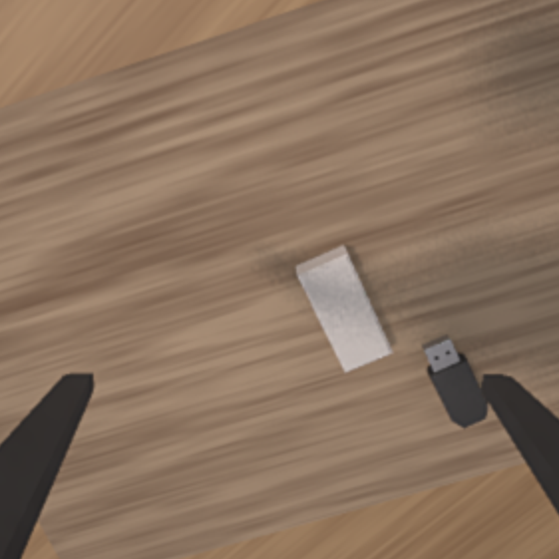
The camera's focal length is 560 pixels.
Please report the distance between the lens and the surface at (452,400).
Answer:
10.0 inches
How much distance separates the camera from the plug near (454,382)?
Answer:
9.8 inches
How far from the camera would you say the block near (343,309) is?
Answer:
9.0 inches
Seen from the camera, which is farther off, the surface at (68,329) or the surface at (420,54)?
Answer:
the surface at (68,329)
